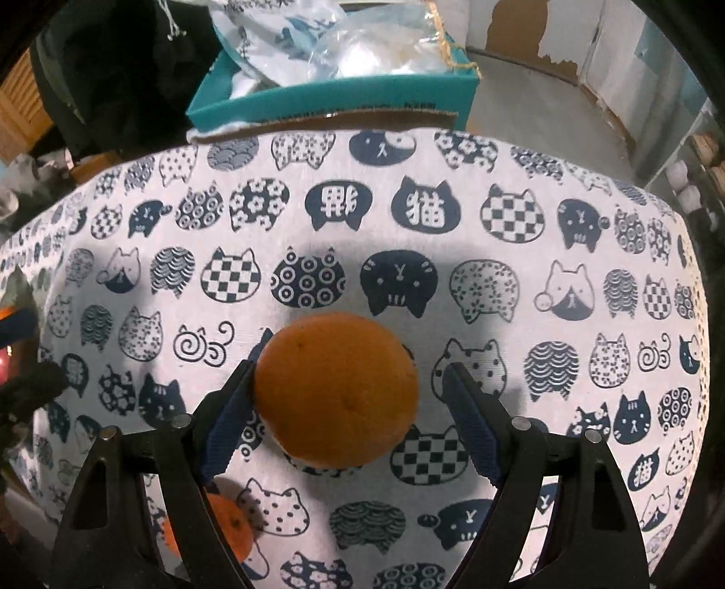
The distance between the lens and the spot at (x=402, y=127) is 0.29 meters.
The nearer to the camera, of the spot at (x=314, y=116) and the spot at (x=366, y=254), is the spot at (x=366, y=254).
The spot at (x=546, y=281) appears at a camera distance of 0.14 meters.
